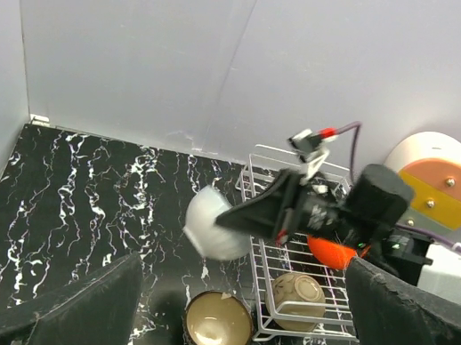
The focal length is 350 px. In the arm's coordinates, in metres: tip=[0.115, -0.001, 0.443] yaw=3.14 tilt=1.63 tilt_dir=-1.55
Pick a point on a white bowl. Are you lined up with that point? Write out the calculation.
White bowl: pixel (214, 242)
Where the gripper would land if lowered vertically: below the image
Gap right in the image ≈ 0.049 m
Gap up in the image ≈ 0.214 m
Image right, in the arm's axes = (cos(yaw), sin(yaw)) = (cos(3.14), sin(3.14)) = (-1.000, 0.002)
Image up, in the arm's axes = (-sin(yaw), cos(yaw)) = (-0.002, -1.000)
Move = gap right × image right + gap up × image up = 0.049 × (-1.000, 0.002) + 0.214 × (-0.002, -1.000) = (-0.049, -0.214) m
Target = tip + move = (0.115, -0.001) + (-0.049, -0.214) = (0.066, -0.215) m
Distance to move = √((-0.049)² + (-0.214)²) = 0.220 m
Lined up (within 0.02 m)? 0.220 ≥ 0.02, so no
